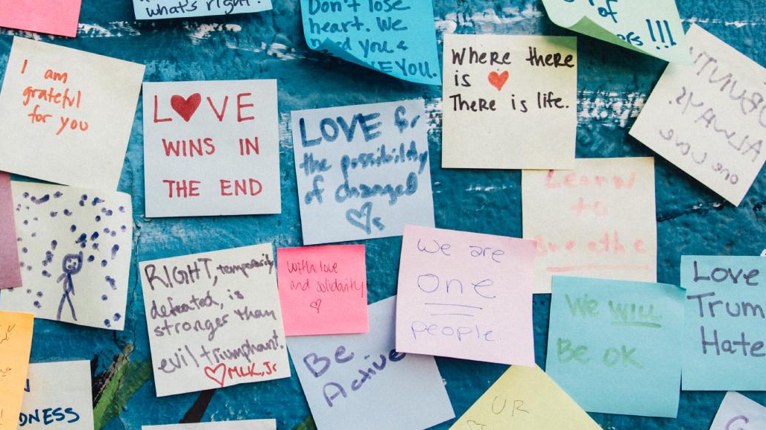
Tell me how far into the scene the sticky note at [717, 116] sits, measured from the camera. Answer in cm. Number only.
67.0
